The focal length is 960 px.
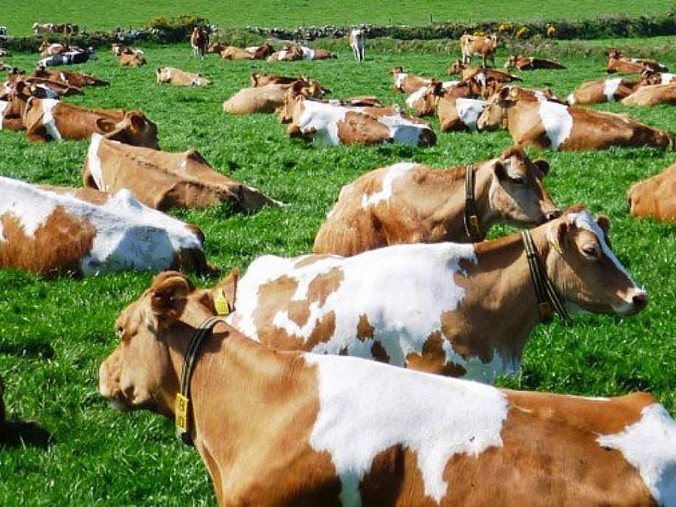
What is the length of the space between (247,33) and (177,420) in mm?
55242

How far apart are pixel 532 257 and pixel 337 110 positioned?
13366 millimetres

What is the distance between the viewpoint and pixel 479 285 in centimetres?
646

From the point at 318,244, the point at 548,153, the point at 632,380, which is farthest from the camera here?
the point at 548,153

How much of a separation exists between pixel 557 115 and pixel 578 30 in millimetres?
43503

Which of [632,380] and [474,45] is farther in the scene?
[474,45]

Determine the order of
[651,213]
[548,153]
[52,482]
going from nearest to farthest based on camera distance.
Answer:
[52,482] < [651,213] < [548,153]

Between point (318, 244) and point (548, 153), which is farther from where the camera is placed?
point (548, 153)

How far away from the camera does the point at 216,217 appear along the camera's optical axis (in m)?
12.9

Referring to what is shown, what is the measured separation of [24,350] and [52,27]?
57325mm

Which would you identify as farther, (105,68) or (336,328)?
(105,68)

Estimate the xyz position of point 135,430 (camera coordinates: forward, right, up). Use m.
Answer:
(6.94, -1.46, -1.27)

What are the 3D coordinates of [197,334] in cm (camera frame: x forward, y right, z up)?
(496, -73, -42)

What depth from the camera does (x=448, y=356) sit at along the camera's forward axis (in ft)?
20.6

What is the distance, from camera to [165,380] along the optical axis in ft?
16.7

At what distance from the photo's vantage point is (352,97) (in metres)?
29.3

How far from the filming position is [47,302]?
9.70m

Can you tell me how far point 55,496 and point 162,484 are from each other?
66 centimetres

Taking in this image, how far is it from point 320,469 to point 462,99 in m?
19.6

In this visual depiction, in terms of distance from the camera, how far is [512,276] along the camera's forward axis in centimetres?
646

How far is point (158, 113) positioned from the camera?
25243mm

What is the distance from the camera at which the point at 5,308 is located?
9.48 metres

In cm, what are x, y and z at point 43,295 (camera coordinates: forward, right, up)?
(998, -305, -44)
